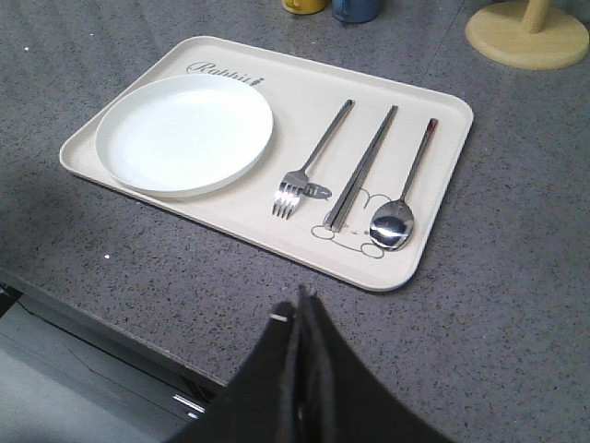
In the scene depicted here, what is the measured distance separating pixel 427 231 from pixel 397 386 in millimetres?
133

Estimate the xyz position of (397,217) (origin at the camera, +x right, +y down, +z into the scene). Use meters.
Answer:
(0.092, 0.006, 0.396)

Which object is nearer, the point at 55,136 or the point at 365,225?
the point at 365,225

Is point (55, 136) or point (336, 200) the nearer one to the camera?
point (336, 200)

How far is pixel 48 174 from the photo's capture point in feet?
1.528

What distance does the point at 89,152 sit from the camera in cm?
48.3

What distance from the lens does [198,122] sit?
0.504 m

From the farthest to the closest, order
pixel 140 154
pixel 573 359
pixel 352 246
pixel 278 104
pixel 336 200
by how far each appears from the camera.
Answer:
pixel 278 104, pixel 140 154, pixel 336 200, pixel 352 246, pixel 573 359

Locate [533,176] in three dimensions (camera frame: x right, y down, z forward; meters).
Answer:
(0.232, -0.033, 0.441)

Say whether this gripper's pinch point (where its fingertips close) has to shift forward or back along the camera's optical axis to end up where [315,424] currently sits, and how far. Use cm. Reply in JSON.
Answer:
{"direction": "back", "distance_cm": 4.5}

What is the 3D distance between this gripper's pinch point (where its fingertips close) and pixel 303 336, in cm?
2.4

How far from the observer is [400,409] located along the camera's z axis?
0.069 meters

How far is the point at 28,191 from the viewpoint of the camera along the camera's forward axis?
45.2 cm

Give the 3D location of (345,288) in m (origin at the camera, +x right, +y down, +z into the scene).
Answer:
(0.043, 0.063, 0.372)

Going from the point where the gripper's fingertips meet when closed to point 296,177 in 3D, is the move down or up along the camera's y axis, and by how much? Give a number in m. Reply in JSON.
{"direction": "up", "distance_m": 0.063}

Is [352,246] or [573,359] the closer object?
[573,359]

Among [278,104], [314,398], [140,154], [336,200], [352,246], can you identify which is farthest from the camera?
[278,104]

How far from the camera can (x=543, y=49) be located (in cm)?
55.6

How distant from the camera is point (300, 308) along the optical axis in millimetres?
109

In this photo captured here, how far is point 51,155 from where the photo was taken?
1.592 ft

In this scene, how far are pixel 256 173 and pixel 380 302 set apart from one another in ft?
0.585

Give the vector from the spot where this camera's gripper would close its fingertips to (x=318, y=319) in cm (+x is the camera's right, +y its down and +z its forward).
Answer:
(0.3, -0.8, -1.7)

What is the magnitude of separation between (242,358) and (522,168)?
0.322m

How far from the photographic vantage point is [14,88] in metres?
0.565

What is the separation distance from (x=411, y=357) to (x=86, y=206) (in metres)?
0.322

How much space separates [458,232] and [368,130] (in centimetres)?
15.2

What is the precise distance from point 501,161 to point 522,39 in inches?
8.56
